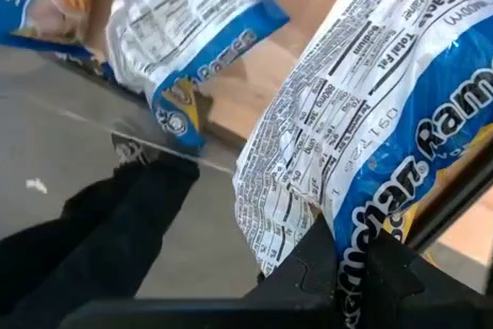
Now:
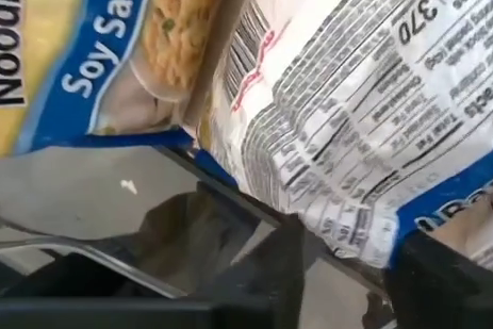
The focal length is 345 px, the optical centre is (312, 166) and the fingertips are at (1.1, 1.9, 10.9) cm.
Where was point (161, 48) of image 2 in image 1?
out of view
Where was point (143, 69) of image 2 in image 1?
out of view
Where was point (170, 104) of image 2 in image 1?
[74, 21]
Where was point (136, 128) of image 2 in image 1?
[52, 34]
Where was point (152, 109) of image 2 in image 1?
[62, 22]
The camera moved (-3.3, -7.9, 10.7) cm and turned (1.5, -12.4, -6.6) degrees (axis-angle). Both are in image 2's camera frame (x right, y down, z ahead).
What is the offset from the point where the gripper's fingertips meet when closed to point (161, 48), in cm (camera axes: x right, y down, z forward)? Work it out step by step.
Match in image 1: out of view, so can't triangulate
Depth by eye ≈ 13.2 cm
Right of the camera = (x - centre x) × depth / focal length = (161 - 312) × 13.2 / 345 = -5.8 cm
Down from the camera = (y - centre y) × depth / focal length = (48 - 166) × 13.2 / 345 = -4.5 cm
Offset = (right, down, depth) - fingertips = (-5.8, -4.5, 13.2) - (1.1, 1.9, 10.9) = (-6.9, -6.4, 2.3) cm
Would closing now pinch that exact spot? no
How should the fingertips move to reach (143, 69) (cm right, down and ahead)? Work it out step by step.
Match in image 1: out of view, so can't triangulate
Depth by eye ≈ 13.2 cm
Right of the camera = (x - centre x) × depth / focal length = (143 - 312) × 13.2 / 345 = -6.5 cm
Down from the camera = (y - centre y) × depth / focal length = (69 - 166) × 13.2 / 345 = -3.7 cm
Offset = (right, down, depth) - fingertips = (-6.5, -3.7, 13.2) - (1.1, 1.9, 10.9) = (-7.6, -5.6, 2.3) cm
Would closing now pinch that exact spot? no
